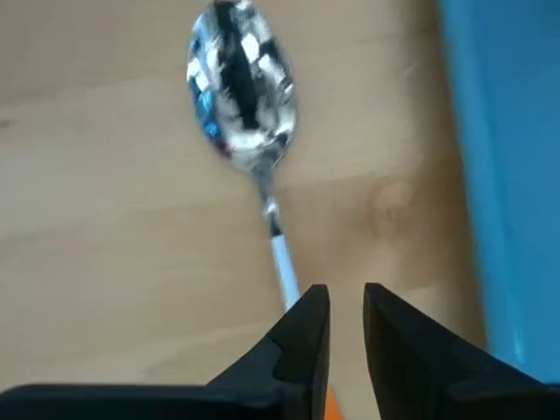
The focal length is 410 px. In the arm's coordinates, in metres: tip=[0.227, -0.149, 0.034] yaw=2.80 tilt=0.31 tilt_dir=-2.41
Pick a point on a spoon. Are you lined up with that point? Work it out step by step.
Spoon: at (241, 82)
Spot straight below the gripper: (305, 266)
Offset right in the image ≈ -0.025 m
Offset up in the image ≈ 0.070 m
Image right, in the arm's axes = (cos(yaw), sin(yaw)) = (cos(2.80), sin(2.80)) = (-0.942, 0.335)
Image up, in the arm's axes = (-sin(yaw), cos(yaw)) = (-0.335, -0.942)
Move = offset right × image right + offset up × image up = -0.025 × (-0.942, 0.335) + 0.070 × (-0.335, -0.942) = (0.000, -0.074) m
Goal = tip + move = (0.227, -0.149) + (0.000, -0.074) = (0.227, -0.223) m
Length of the move = √(0.000² + (-0.074)²) = 0.074 m
Lined up (within 0.02 m)? 0.074 ≥ 0.02, so no
